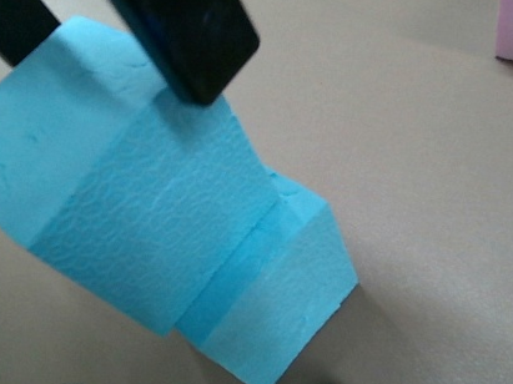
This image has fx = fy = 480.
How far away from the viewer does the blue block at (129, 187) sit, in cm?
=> about 11.3 cm
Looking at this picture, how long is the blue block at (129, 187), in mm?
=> about 79 mm
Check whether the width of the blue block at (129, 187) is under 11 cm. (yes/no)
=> yes
